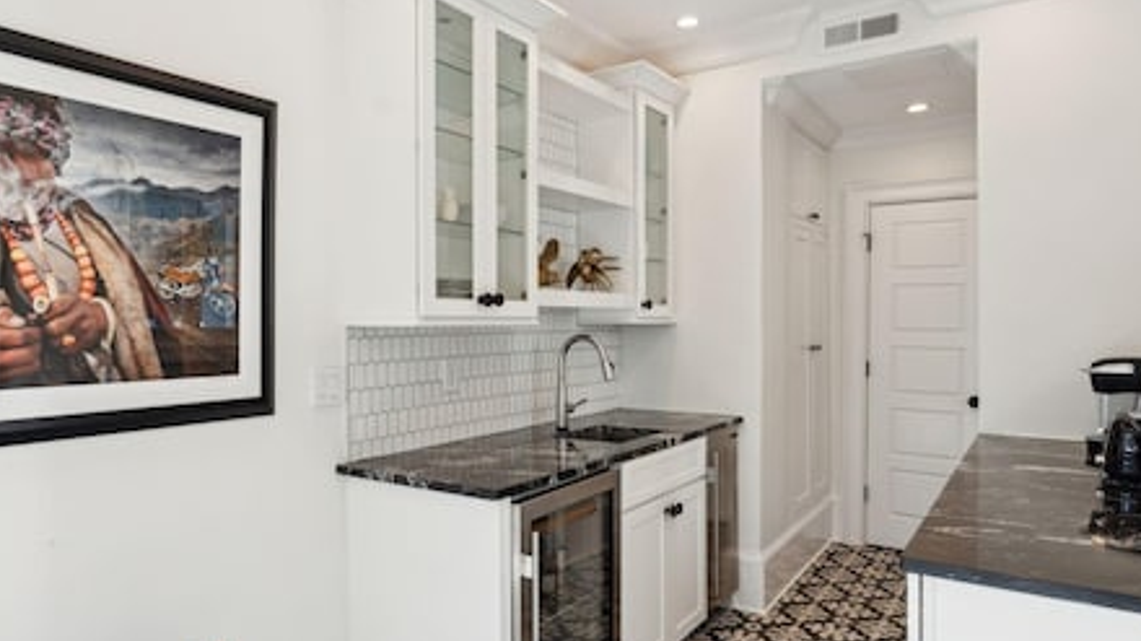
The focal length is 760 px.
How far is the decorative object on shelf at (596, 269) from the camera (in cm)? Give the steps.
Edges: (568, 269), (621, 269)
Actual span ≈ 24.9 cm
Span in the image = 621 - 568 = 53 px
Distance from the camera = focal length × actual span / span in the image = 760 × 24.9 / 53 = 357.1 cm
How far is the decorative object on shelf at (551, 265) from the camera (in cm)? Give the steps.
Edges: (549, 237), (549, 287)
Actual span ≈ 22.4 cm
Span in the image = 287 - 237 = 50 px
Distance from the camera = focal length × actual span / span in the image = 760 × 22.4 / 50 = 340.5 cm
